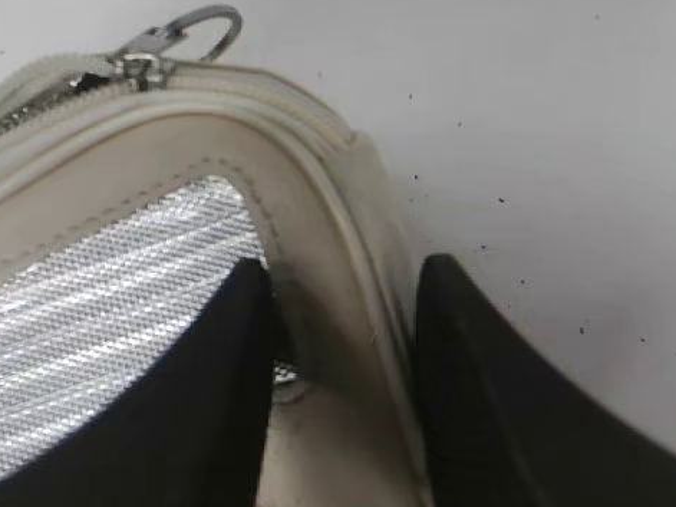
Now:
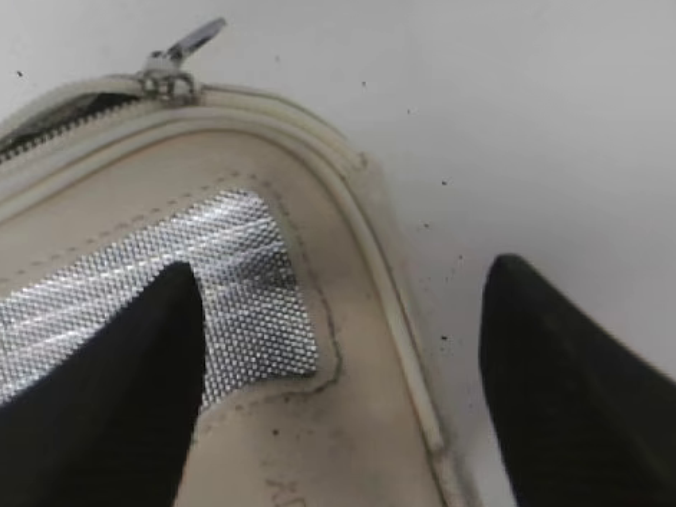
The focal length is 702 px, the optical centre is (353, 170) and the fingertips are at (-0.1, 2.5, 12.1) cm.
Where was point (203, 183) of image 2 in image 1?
[174, 170]
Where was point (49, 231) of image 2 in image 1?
[19, 227]
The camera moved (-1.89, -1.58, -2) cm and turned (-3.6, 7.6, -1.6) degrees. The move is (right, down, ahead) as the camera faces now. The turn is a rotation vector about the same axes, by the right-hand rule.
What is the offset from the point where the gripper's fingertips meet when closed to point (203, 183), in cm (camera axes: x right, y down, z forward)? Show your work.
Match in image 1: (174, 170)
Lens distortion: small
With the camera's turn undone = (174, 170) rotated by (3.6, -7.6, 1.6) degrees = (71, 118)
Parallax in x = 71 - 203 = -132 px
Pixels from centre = 71 - 353 = -282 px
Depth = (focal length · move right - pixels from centre · move ahead) / parallax = (702 · (-1.89) - (-282) · (-2)) / (-132) = (-1326.78 - 564) / (-132) = -1890.78 / (-132) = 14.3 cm
Right of the camera = (x - centre x) · depth / focal length = (203 - 353) · 14.3 / 702 = -3.1 cm
Down from the camera = (y - centre y) · depth / focal length = (183 - 170) · 14.3 / 702 = 0.3 cm
Offset = (right, down, depth) - fingertips = (-3.1, 0.3, 14.3) - (-0.1, 2.5, 12.1) = (-3.0, -2.2, 2.2) cm
Is that point where the fingertips would close? no
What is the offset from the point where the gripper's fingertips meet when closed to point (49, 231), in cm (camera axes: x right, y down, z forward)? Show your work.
Match in image 1: (19, 227)
Lens distortion: small
With the camera's turn undone = (19, 227) rotated by (3.6, -7.6, 1.6) degrees = (-103, 174)
Parallax in x = -103 - 49 = -152 px
Pixels from centre = -103 - 353 = -456 px
Depth = (focal length · move right - pixels from centre · move ahead) / parallax = (702 · (-1.89) - (-456) · (-2)) / (-152) = (-1326.78 - 912) / (-152) = -2238.78 / (-152) = 14.7 cm
Right of the camera = (x - centre x) · depth / focal length = (49 - 353) · 14.7 / 702 = -6.4 cm
Down from the camera = (y - centre y) · depth / focal length = (231 - 170) · 14.7 / 702 = 1.3 cm
Offset = (right, down, depth) - fingertips = (-6.4, 1.3, 14.7) - (-0.1, 2.5, 12.1) = (-6.3, -1.2, 2.6) cm
Is that point where the fingertips would close? no
